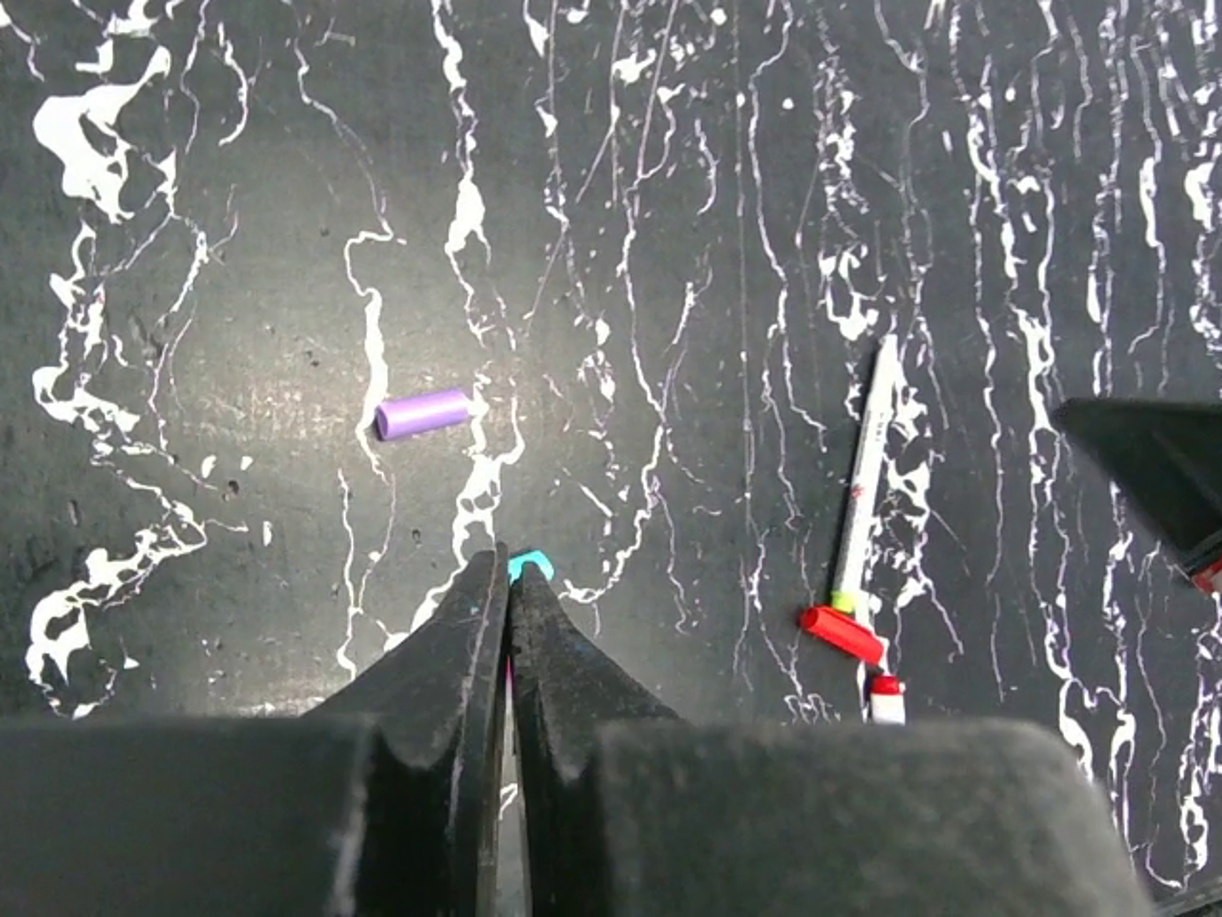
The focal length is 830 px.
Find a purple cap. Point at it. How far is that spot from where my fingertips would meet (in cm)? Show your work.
Where the fingertips would meet: at (507, 570), depth ≈ 14.9 cm
Purple cap: at (422, 415), depth ≈ 28.5 cm
Ahead = object depth - fingertip depth = 28.5 - 14.9 = 13.6 cm
Right of the fingertips ≈ -3.1 cm
Down from the fingertips ≈ -3.6 cm
Straight-line distance = √(ahead² + right² + down²) = √(13.6² + (-3.1)² + (-3.6)²) = 14.4 cm
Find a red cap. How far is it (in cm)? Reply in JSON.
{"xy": [841, 631], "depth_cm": 35.8}
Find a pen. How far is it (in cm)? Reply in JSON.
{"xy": [865, 478], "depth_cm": 36.9}
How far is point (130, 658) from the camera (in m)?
0.252
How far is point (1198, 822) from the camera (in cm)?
47.6
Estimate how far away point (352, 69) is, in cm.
28.5
